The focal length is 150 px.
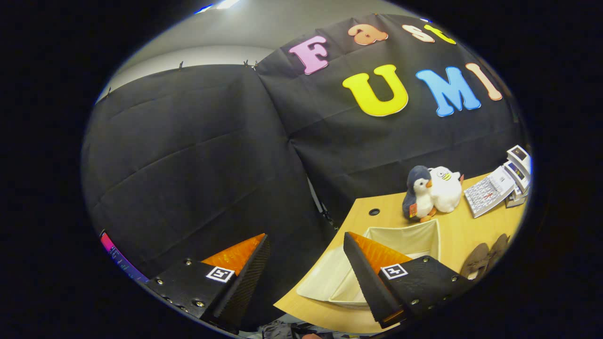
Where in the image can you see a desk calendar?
[490, 190]

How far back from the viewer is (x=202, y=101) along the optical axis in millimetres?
630

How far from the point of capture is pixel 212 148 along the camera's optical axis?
673 millimetres

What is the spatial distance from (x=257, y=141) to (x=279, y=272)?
3.126 feet

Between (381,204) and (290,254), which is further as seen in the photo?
(290,254)

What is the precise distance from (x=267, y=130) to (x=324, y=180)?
21.39 inches

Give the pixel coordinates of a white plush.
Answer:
(445, 188)

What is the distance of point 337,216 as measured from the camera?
113.8cm

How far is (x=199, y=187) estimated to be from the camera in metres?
0.601

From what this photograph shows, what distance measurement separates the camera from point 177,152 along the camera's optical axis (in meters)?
0.532

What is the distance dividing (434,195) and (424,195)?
4.4 cm

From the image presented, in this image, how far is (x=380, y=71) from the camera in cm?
57.6

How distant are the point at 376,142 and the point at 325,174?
420 mm

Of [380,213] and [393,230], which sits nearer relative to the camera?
[393,230]

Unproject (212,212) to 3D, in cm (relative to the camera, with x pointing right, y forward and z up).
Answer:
(-44.4, 62.3, -20.3)

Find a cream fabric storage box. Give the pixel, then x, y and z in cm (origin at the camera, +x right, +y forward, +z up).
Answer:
(410, 238), at (27.7, 31.0, -19.1)

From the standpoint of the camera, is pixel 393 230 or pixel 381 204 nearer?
pixel 393 230

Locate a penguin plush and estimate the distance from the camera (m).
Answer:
(418, 195), 0.440 m

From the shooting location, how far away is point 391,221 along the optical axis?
569 millimetres

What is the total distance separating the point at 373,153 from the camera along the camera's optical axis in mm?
816

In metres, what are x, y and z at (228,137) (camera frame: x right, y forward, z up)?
(-0.417, 0.741, 0.235)

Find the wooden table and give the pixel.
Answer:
(466, 235)
